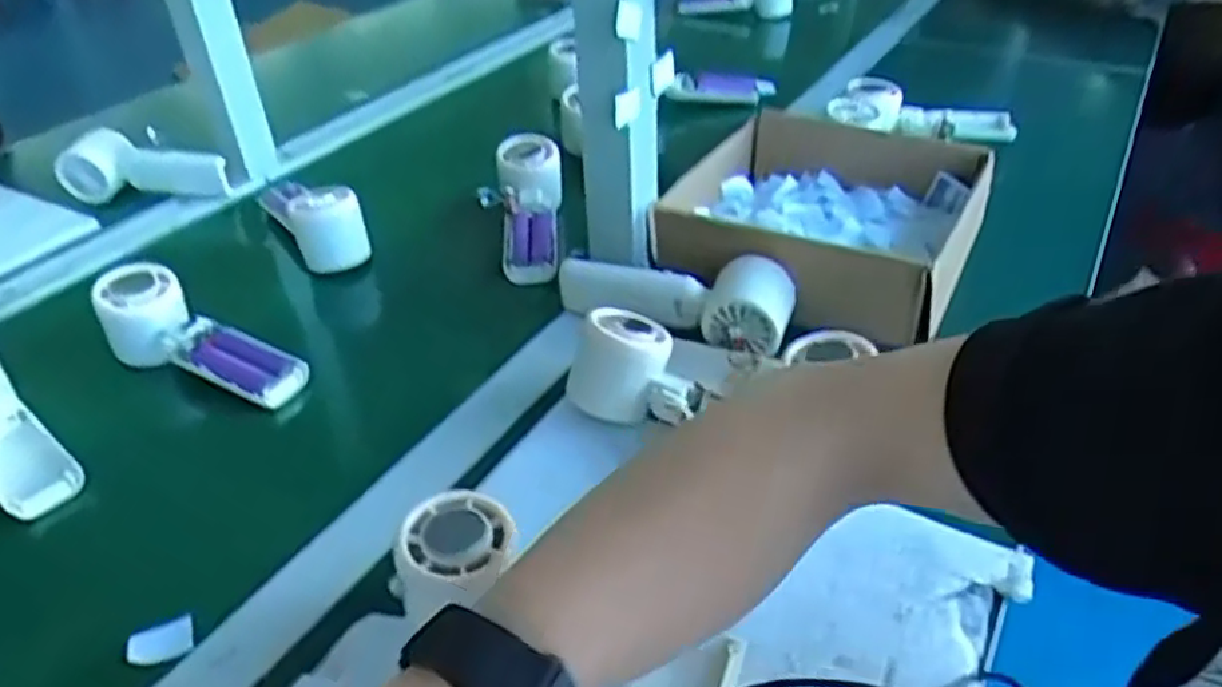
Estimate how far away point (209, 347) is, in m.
0.583
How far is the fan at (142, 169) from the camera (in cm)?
82.2
